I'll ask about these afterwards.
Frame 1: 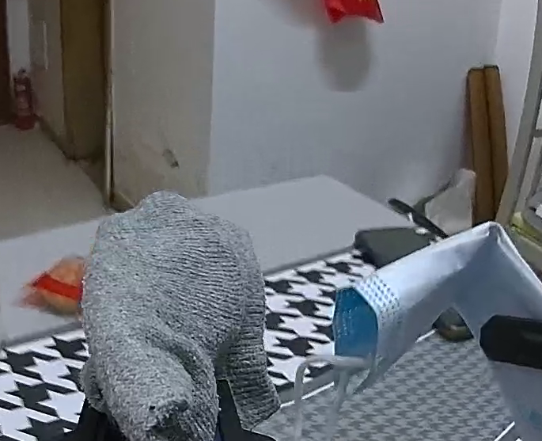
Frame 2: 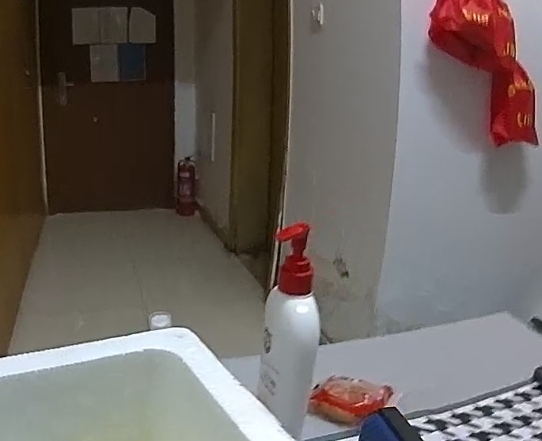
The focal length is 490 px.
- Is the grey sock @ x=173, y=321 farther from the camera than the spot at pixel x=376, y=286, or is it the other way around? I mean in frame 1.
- I think the spot at pixel x=376, y=286.
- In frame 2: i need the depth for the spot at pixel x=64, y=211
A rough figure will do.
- About 364 cm from the camera.
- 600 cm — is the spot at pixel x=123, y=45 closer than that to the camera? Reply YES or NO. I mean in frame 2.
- YES.
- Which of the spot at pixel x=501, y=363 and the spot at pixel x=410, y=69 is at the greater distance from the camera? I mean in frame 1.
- It's the spot at pixel x=410, y=69.
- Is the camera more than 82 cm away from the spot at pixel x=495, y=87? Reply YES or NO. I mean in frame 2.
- YES.
